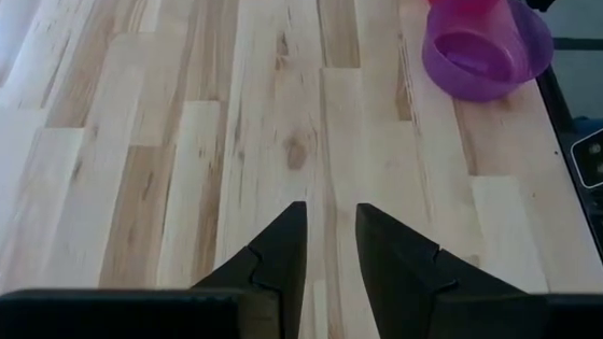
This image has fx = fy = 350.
Q: Which of the two, the spot at pixel [11, 325] or the spot at pixel [31, 269], is further from the camera? Reply in plain English.
A: The spot at pixel [31, 269] is further.
Q: Compute the norm of the vector from the spot at pixel [11, 325] to the spot at pixel [146, 110]. (Unit: centimetres) Reply in plain English.
A: Roughly 33.3 cm.
Q: Judging from the image, how far is the spot at pixel [450, 236] from the spot at pixel [494, 269]? (Unit: centimetres) Reply in plain English.
A: roughly 4.2 cm
